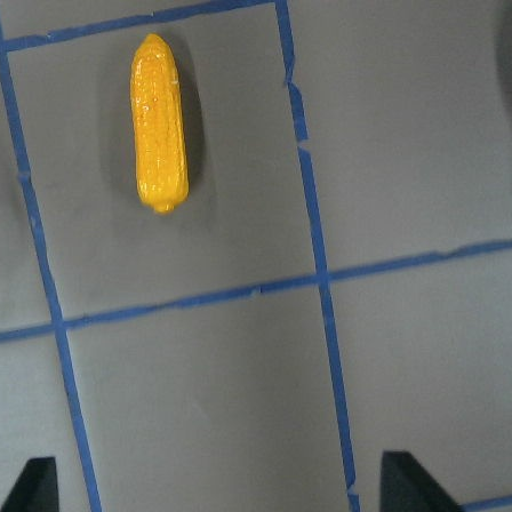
Q: Before grasping the corn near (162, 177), what lateral and vertical alignment move is needed? Reply in plain English.
A: Relative to where the gripper currently aims, the corn lies 2.3 centimeters left and 11.0 centimeters up.
Q: What forward advance puts the fingertips level with the corn? Reply in plain English.
A: Along the tool axis, the corn sits beyond the tool tip by 26.4 centimeters.
